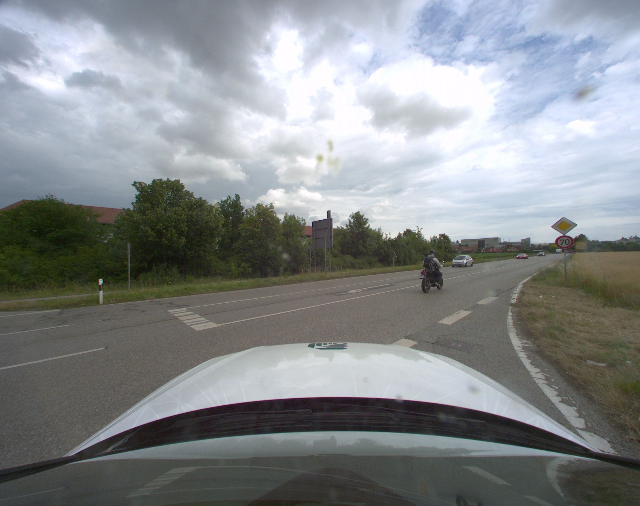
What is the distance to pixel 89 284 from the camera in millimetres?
16131

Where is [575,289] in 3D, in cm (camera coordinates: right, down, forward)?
(1023, 152, 976)

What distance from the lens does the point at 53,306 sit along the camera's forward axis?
9241 millimetres

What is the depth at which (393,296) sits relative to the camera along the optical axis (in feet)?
30.3

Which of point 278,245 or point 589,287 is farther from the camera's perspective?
point 278,245

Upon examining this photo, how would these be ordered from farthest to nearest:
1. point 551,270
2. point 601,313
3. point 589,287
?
point 551,270
point 589,287
point 601,313

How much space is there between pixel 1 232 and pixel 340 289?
2545 cm

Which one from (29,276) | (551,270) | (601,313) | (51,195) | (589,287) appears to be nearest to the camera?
(601,313)

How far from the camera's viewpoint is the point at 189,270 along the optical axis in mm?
22178

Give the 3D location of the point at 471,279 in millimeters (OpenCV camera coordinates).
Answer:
(8891, 1650, 14488)

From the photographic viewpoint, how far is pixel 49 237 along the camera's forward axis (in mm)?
18245

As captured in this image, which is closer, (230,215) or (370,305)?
(370,305)

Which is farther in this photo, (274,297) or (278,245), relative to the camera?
(278,245)

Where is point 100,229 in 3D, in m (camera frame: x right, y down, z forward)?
(-20.27, -1.98, 21.67)

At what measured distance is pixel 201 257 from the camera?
67.3 ft

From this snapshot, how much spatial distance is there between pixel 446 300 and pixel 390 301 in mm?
1767

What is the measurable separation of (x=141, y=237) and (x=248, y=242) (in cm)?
1031

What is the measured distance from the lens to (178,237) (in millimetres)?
17978

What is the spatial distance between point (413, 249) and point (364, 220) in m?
13.7

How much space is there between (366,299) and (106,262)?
64.0ft

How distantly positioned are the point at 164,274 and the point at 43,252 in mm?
11488

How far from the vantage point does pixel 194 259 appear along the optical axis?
791 inches

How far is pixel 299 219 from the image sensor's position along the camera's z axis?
113 feet
